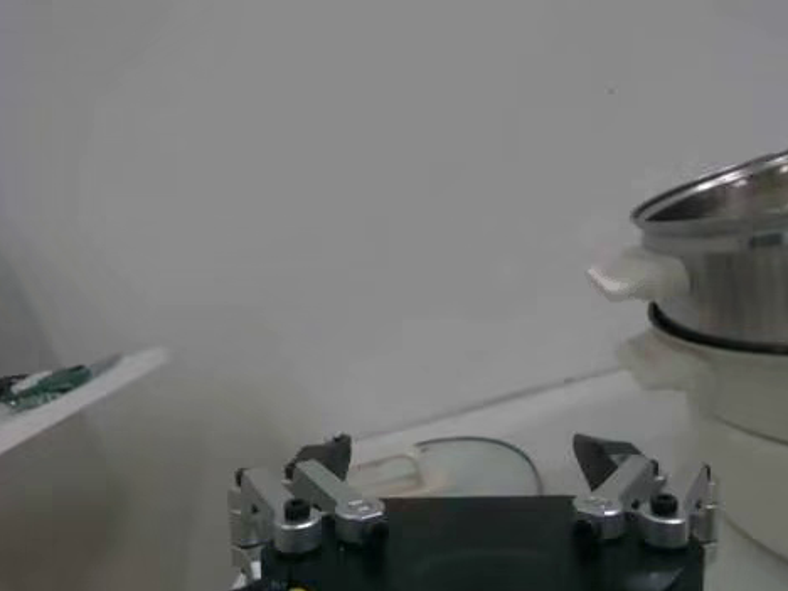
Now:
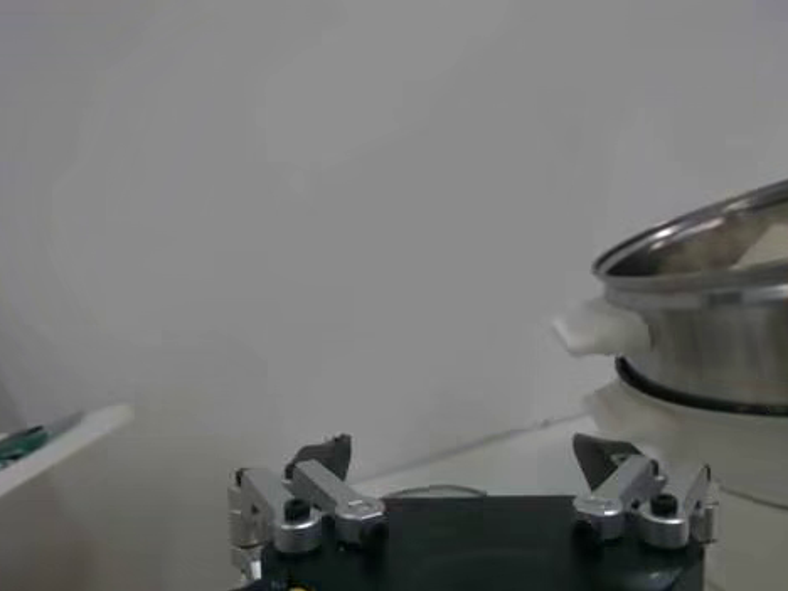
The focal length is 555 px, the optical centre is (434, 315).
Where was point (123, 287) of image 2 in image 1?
[157, 235]
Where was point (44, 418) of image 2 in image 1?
[82, 358]
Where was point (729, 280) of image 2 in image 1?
[770, 222]
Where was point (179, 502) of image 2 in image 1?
[209, 447]
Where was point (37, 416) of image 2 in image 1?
[74, 355]
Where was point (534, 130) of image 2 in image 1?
[570, 84]
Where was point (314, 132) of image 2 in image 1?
[347, 83]
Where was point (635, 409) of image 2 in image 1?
[668, 355]
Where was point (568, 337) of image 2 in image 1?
[605, 283]
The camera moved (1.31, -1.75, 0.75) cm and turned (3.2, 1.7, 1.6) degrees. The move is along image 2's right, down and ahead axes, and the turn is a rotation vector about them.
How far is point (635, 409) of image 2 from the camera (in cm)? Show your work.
Match in image 1: (668, 355)
Lens distortion: small
Without the rotation = (668, 355) rotated by (-3.2, -1.7, -1.6) degrees = (651, 379)
Shift in y = 379 − 409 = -30 px
Pixels from centre = 379 − 315 = 64 px
Depth = (focal length × move down − pixels from centre × move ahead) / shift = (555 × (-1.75) − 64 × 0.75) / (-30) = (-971.25 − 48) / (-30) = -1019.25 / (-30) = 34.0 cm
